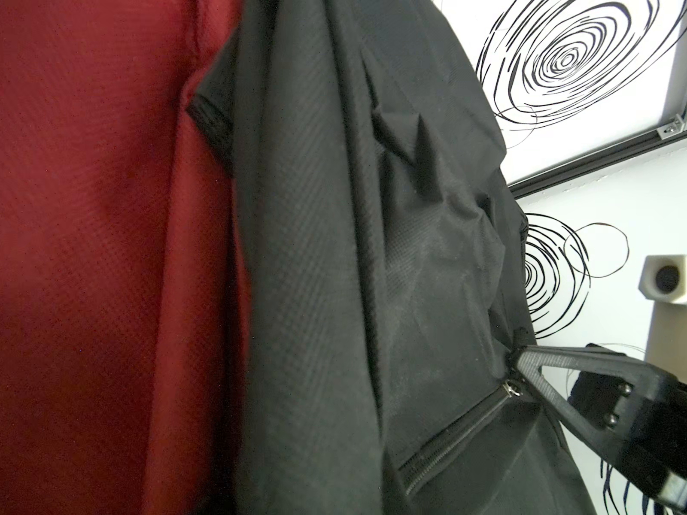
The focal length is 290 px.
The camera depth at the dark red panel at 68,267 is 6.1 cm.
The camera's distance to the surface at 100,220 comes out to 6.4 cm.
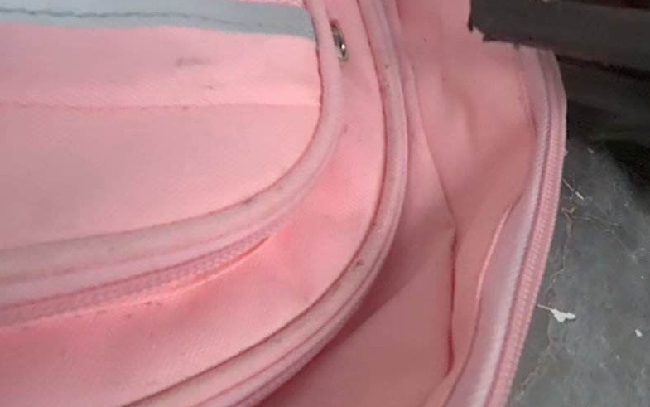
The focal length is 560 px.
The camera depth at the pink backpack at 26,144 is 11.5 cm.
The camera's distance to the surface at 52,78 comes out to 12.0 cm.
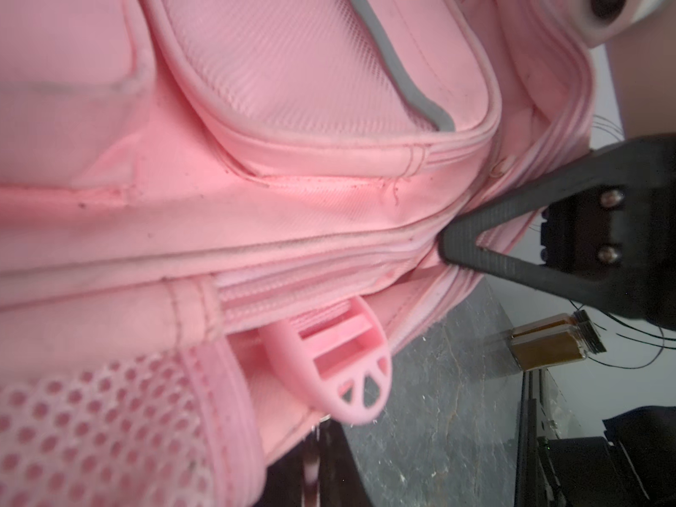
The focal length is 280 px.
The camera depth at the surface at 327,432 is 7.6 cm.
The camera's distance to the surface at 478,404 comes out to 30.9 cm.
